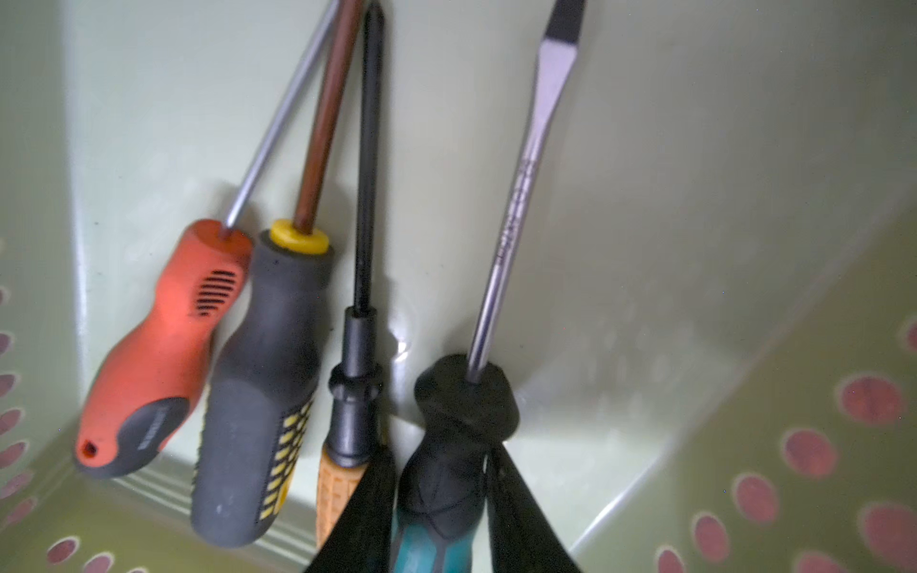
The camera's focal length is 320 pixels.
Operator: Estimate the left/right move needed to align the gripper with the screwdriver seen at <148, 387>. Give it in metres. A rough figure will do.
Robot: 0.08 m left, more or less.
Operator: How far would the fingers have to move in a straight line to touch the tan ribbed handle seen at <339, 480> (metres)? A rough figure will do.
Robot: Around 0.03 m, I'd say.
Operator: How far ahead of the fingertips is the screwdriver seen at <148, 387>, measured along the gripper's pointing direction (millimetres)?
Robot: Roughly 5 mm.
